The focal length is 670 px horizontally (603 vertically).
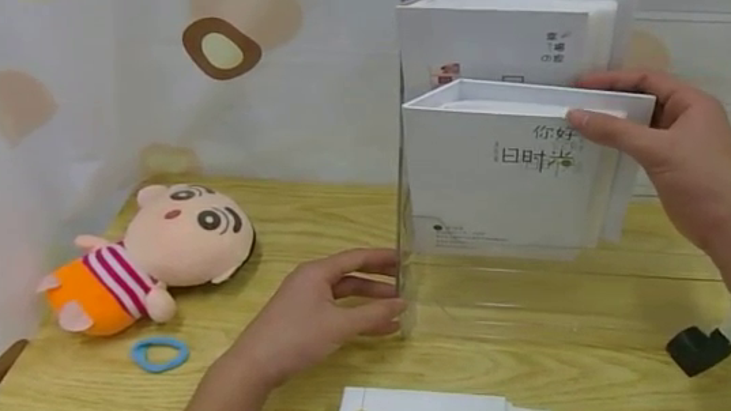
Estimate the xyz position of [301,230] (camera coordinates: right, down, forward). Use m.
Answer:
(-0.064, 0.028, 0.726)

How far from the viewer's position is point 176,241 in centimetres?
64.0

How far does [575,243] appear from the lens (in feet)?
1.817

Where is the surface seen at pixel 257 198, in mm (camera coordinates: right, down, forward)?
(-116, -10, 775)

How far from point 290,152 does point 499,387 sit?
360 mm

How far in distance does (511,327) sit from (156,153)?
0.436 metres

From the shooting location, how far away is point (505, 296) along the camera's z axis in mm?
624

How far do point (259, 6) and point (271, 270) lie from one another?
0.921 ft

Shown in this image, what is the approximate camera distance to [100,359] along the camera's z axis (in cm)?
64.7

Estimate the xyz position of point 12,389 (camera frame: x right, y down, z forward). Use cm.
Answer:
(-28.9, 16.9, 63.6)

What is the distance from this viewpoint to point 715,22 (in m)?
0.513

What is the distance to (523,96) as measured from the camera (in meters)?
0.460

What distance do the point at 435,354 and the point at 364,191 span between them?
235 mm

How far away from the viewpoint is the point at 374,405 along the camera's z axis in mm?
543

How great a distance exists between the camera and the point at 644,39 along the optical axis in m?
0.553

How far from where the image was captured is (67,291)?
62.5cm
